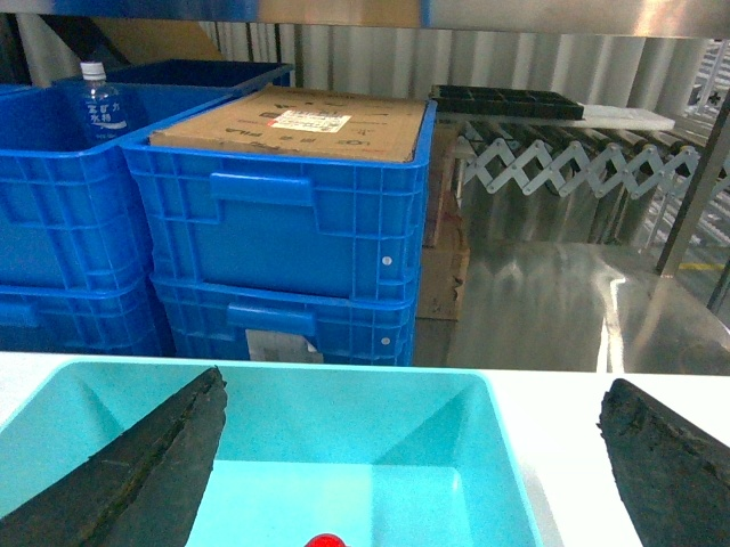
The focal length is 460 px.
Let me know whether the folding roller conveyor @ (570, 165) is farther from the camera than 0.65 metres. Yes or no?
Yes.
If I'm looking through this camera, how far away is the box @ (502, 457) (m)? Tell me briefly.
The depth at the box @ (502, 457) is 0.286 metres.
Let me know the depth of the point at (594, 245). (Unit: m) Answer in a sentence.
The distance from the camera to the point at (594, 245) comes out to 1.391 metres.
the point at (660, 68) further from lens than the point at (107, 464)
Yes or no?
Yes.
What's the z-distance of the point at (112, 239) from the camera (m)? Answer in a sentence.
Judging by eye, the point at (112, 239) is 0.493 metres from the camera.
